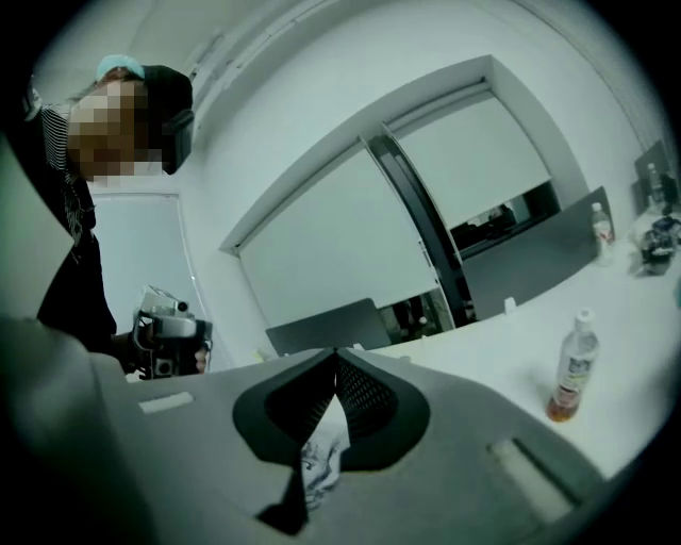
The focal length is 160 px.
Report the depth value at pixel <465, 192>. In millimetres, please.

The depth of pixel <465, 192> is 587 mm.

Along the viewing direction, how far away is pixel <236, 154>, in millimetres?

Relative to the camera, pixel <236, 154> sits at a depth of 922 mm.

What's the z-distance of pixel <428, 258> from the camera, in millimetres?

The camera is separated from pixel <428, 258> by 674 mm.

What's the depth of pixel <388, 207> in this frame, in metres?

Pixel <388, 207> has a depth from the camera of 0.708 m.

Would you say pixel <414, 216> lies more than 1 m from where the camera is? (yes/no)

No

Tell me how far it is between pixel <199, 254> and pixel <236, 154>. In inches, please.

Straight-line distance, pixel <199, 254> to pixel <236, 154>: 31.4 in.

